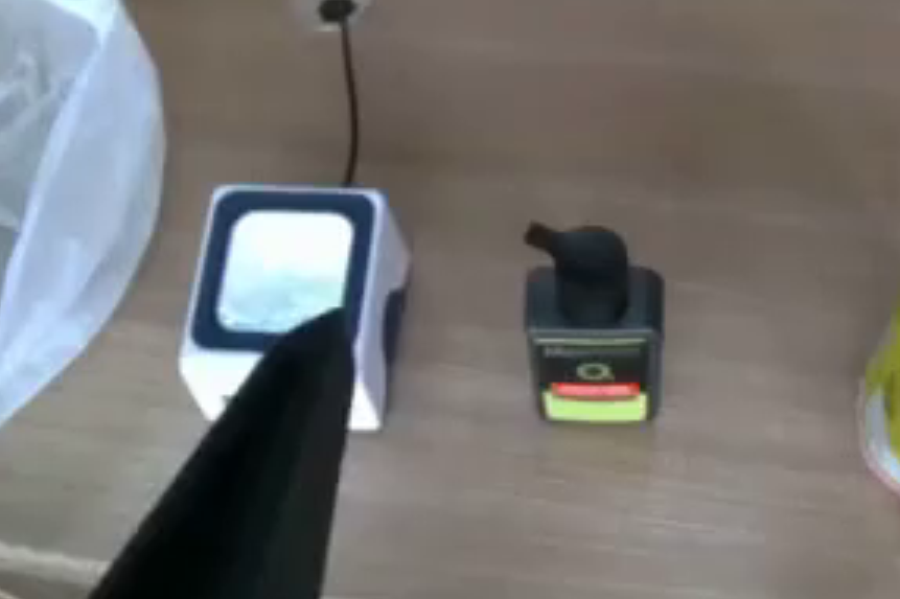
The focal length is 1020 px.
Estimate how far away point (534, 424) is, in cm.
55.8
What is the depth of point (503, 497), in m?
0.54
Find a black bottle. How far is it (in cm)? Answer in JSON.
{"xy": [587, 296], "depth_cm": 45.1}
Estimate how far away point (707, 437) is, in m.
0.55
